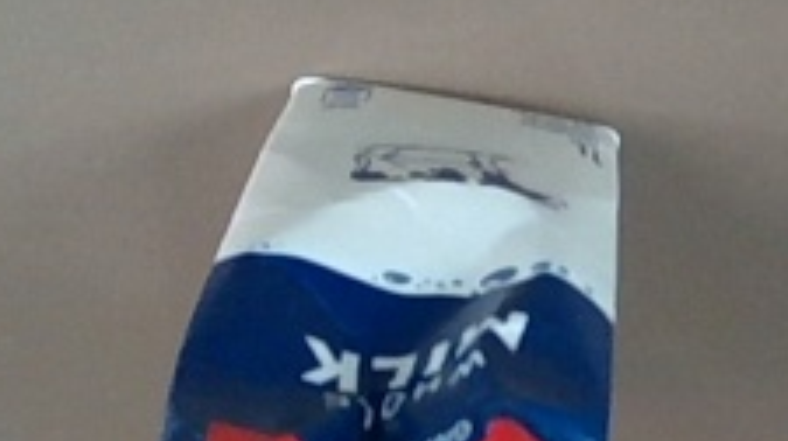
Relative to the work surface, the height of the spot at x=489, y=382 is 142 mm.
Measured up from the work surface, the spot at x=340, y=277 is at 106 mm.
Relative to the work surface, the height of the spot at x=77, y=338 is 0 mm.
